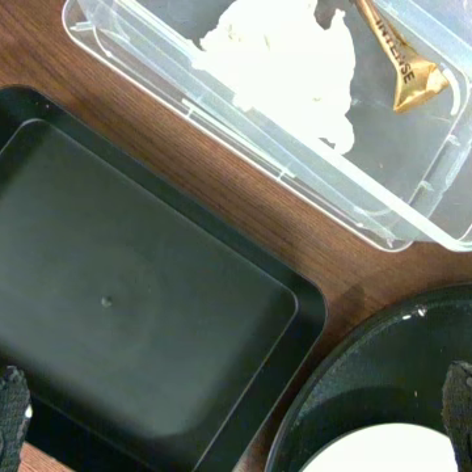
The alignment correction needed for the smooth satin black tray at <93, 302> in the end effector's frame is 11 cm to the left and 11 cm down.
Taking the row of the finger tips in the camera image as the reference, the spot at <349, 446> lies below it.
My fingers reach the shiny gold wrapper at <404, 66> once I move 13 cm to the right, 5 cm up and 28 cm forward.
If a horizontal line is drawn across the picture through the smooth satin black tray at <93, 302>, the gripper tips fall below it.
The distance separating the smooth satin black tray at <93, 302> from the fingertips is 24 cm.
